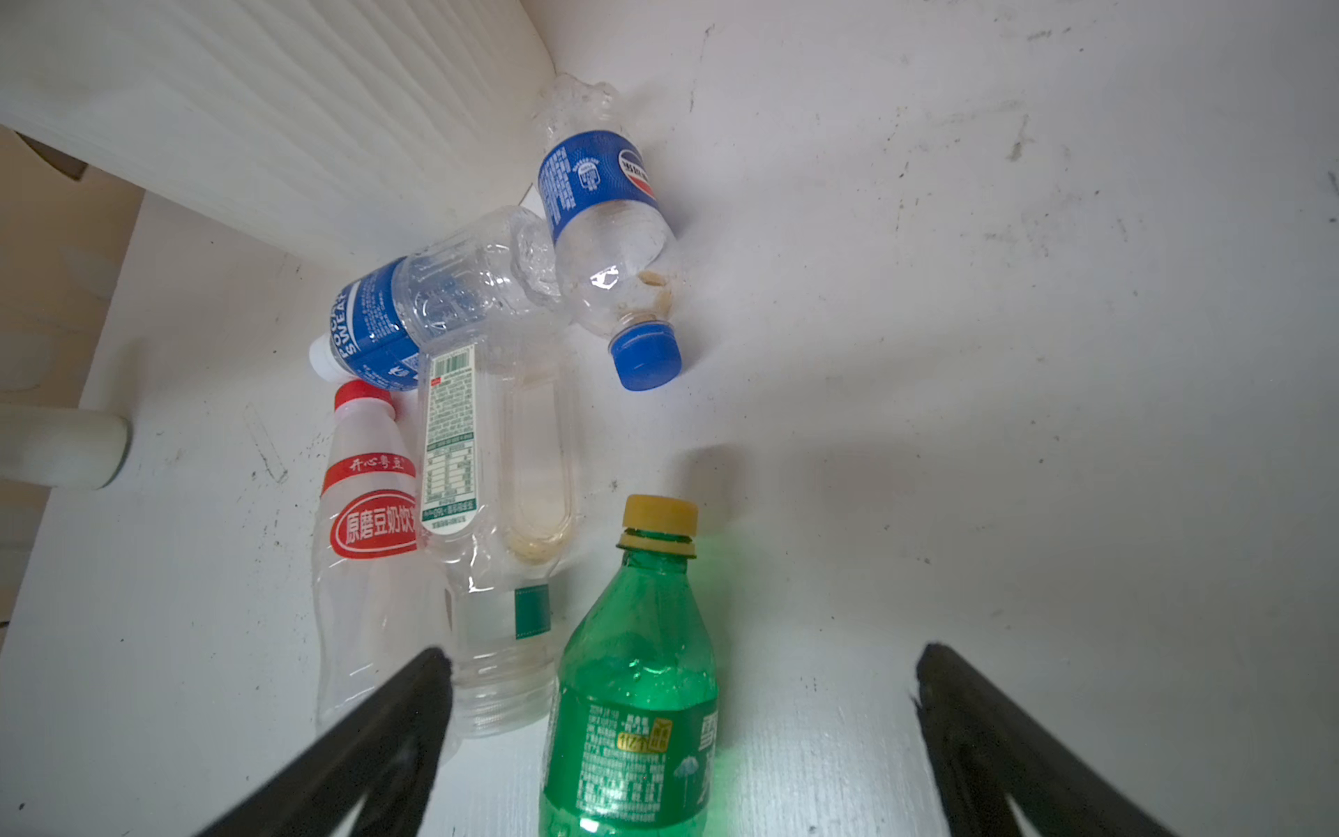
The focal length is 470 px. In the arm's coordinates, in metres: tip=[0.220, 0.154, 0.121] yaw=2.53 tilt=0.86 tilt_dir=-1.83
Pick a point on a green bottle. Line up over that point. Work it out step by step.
Green bottle: pixel (634, 710)
Where the gripper would land: (783, 629)
Offset right in the image ≈ -0.038 m
Offset up in the image ≈ -0.019 m
Image right, in the arm's axes = (cos(yaw), sin(yaw)) = (cos(2.53), sin(2.53)) = (-0.819, 0.574)
Image up, in the arm's axes = (-sin(yaw), cos(yaw)) = (-0.574, -0.819)
Move = offset right × image right + offset up × image up = -0.038 × (-0.819, 0.574) + (-0.019) × (-0.574, -0.819) = (0.042, -0.006) m
Target = tip + move = (0.220, 0.154) + (0.042, -0.006) = (0.262, 0.148) m
Distance to move = √(0.042² + (-0.006)²) = 0.042 m
Already lined up (within 0.02 m)? 0.042 ≥ 0.02, so no
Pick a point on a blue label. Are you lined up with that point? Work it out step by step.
Blue label: pixel (593, 169)
Where the gripper would land: (783, 629)
Offset right in the image ≈ -0.066 m
Offset up in the image ≈ 0.188 m
Image right, in the arm's axes = (cos(yaw), sin(yaw)) = (cos(2.53), sin(2.53)) = (-0.819, 0.574)
Image up, in the arm's axes = (-sin(yaw), cos(yaw)) = (-0.574, -0.819)
Move = offset right × image right + offset up × image up = -0.066 × (-0.819, 0.574) + 0.188 × (-0.574, -0.819) = (-0.054, -0.192) m
Target = tip + move = (0.220, 0.154) + (-0.054, -0.192) = (0.166, -0.038) m
Distance to move = √((-0.054)² + (-0.192)²) = 0.199 m
Lined up (within 0.02 m)? 0.199 ≥ 0.02, so no
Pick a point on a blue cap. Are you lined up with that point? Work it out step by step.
Blue cap: pixel (644, 350)
Where the gripper would land: (783, 629)
Offset right in the image ≈ -0.048 m
Offset up in the image ≈ 0.109 m
Image right, in the arm's axes = (cos(yaw), sin(yaw)) = (cos(2.53), sin(2.53)) = (-0.819, 0.574)
Image up, in the arm's axes = (-sin(yaw), cos(yaw)) = (-0.574, -0.819)
Move = offset right × image right + offset up × image up = -0.048 × (-0.819, 0.574) + 0.109 × (-0.574, -0.819) = (-0.023, -0.117) m
Target = tip + move = (0.220, 0.154) + (-0.023, -0.117) = (0.197, 0.037) m
Distance to move = √((-0.023)² + (-0.117)²) = 0.119 m
Lined up (within 0.02 m)? 0.119 ≥ 0.02, so no
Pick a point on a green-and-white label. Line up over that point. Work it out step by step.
Green-and-white label: pixel (448, 507)
Where the gripper would land: (783, 629)
Offset right in the image ≈ -0.132 m
Offset up in the image ≈ 0.045 m
Image right, in the arm's axes = (cos(yaw), sin(yaw)) = (cos(2.53), sin(2.53)) = (-0.819, 0.574)
Image up, in the arm's axes = (-sin(yaw), cos(yaw)) = (-0.574, -0.819)
Move = offset right × image right + offset up × image up = -0.132 × (-0.819, 0.574) + 0.045 × (-0.574, -0.819) = (0.082, -0.113) m
Target = tip + move = (0.220, 0.154) + (0.082, -0.113) = (0.302, 0.041) m
Distance to move = √(0.082² + (-0.113)²) = 0.140 m
Already lined up (within 0.02 m)? 0.140 ≥ 0.02, so no
